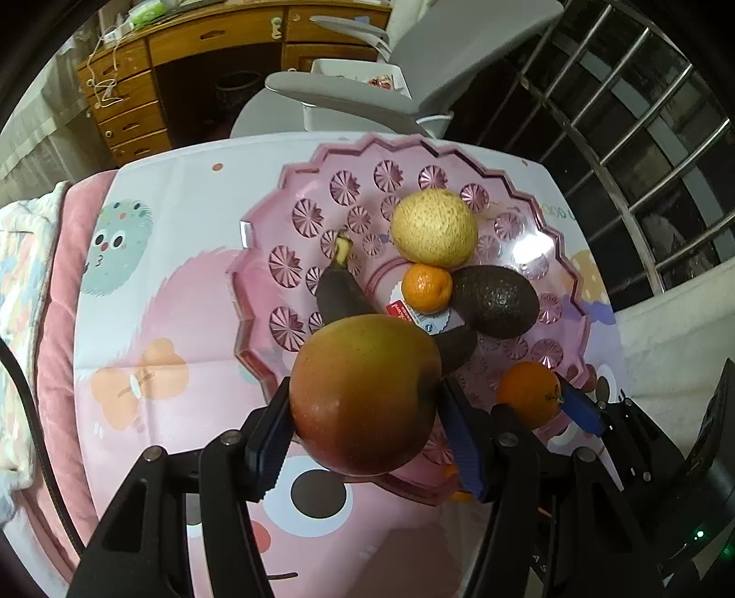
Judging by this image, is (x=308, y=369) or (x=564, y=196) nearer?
(x=308, y=369)

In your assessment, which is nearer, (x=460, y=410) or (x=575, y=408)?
(x=460, y=410)

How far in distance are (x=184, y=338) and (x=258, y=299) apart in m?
0.095

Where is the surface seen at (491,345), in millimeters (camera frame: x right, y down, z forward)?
(108, 28, 227)

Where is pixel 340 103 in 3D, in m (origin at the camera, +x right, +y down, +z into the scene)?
(-0.037, -0.294, 0.319)

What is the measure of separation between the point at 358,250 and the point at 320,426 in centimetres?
16.8

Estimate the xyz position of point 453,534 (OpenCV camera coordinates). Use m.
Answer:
(0.075, 0.191, 0.179)

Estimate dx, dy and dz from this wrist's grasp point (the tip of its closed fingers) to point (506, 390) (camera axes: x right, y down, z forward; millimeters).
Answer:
(85, 12, 21)

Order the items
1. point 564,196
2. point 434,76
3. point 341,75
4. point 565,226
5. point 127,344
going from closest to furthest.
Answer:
point 127,344 → point 565,226 → point 434,76 → point 564,196 → point 341,75

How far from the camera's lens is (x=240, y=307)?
142 mm

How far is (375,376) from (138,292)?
0.232 m

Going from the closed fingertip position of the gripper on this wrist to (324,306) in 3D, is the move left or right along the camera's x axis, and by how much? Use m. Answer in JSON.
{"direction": "left", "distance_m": 0.028}

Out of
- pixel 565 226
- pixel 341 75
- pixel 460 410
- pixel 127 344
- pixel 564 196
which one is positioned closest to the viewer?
pixel 460 410

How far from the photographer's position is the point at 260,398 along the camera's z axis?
0.626 feet

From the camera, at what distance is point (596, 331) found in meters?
0.282

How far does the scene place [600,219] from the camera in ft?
1.317

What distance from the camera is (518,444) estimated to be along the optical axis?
2.70 inches

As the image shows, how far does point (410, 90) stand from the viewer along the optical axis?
19.49 inches

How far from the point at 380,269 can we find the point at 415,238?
0.190 ft

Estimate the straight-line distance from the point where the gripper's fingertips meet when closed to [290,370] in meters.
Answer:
0.046

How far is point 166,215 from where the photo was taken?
21.9 centimetres

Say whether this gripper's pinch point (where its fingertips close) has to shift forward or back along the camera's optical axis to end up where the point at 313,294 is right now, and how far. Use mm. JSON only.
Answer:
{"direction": "forward", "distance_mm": 64}

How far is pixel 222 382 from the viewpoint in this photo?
188 millimetres

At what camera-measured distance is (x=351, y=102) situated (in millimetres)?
318

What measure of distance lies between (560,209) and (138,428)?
57.9 cm

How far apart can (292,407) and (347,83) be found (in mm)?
423

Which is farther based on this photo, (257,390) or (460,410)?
(257,390)
